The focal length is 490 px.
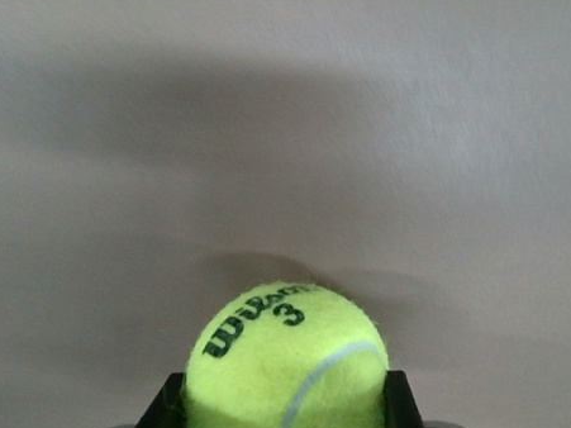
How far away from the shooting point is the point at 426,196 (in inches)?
6.66

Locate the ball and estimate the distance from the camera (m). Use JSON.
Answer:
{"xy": [286, 391], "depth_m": 0.123}

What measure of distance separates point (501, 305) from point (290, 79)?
0.369 ft

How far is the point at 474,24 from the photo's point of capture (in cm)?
15.6

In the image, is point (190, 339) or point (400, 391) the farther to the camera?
point (190, 339)

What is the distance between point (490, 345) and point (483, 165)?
69mm

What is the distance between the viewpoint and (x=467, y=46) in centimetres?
15.8

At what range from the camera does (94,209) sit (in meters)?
0.175

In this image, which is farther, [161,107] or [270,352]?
[161,107]

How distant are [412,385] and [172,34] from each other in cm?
15.3

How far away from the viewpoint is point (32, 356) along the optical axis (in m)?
0.189

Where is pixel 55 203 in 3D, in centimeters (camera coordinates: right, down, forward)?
(-8.0, -0.4, 17.5)

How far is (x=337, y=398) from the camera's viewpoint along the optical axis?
126mm

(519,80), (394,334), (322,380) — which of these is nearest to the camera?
(322,380)

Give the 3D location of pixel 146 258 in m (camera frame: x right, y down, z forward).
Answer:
(-0.049, 0.016, 0.179)

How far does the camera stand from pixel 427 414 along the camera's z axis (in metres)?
0.188

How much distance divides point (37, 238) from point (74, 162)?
31mm

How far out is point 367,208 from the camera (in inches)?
6.73
